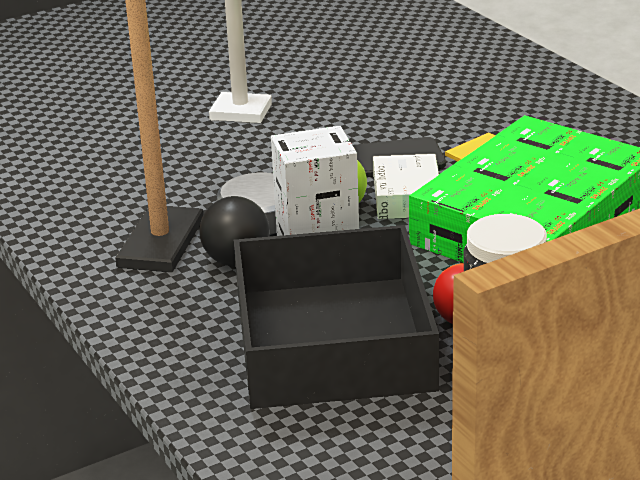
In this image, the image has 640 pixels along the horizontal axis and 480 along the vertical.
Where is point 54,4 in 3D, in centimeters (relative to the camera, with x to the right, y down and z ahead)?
(-37.7, -33.4, 210.9)

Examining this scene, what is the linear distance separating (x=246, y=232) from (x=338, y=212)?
0.301 feet

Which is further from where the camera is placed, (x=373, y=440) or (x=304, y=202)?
(x=304, y=202)

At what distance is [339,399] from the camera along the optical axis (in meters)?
1.284

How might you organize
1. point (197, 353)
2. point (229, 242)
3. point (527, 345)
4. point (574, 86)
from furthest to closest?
1. point (574, 86)
2. point (229, 242)
3. point (197, 353)
4. point (527, 345)

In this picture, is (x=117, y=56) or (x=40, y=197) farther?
(x=117, y=56)

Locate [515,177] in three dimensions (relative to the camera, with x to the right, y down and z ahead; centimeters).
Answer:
(19.7, -6.3, 150.1)

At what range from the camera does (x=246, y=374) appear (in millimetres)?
1323

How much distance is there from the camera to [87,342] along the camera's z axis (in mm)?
1377

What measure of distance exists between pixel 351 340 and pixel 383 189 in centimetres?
32.6

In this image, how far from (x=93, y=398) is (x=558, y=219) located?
121.5 cm

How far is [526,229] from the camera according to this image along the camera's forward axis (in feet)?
4.115

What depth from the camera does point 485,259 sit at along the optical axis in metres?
1.235

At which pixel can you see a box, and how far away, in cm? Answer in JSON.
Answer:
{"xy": [400, 181], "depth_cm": 156.3}

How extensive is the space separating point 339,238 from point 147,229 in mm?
224

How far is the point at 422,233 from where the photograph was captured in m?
1.489

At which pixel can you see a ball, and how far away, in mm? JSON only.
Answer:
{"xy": [231, 227], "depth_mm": 1439}

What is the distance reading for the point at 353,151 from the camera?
1.423 m

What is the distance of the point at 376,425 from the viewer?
125.2cm
